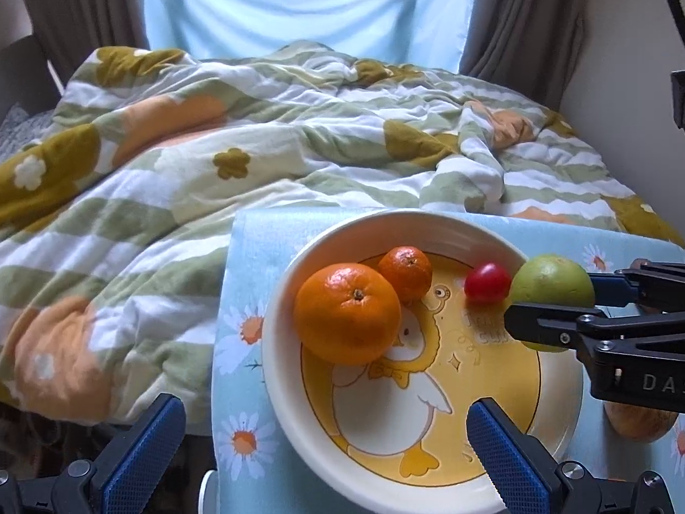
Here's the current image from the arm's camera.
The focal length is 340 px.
Q: If the image were wrongly displayed as its mirror image, which way would one look from the small orange fruit at x=346, y=306 to find the red cherry tomato at x=488, y=282, right or left? Answer in JSON.
A: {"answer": "left"}
Q: Sorting the small orange fruit at x=346, y=306 and the red cherry tomato at x=488, y=282 by pixel x in descending order, which comes first, the red cherry tomato at x=488, y=282 or the small orange fruit at x=346, y=306? Answer in JSON.
A: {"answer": "the red cherry tomato"}
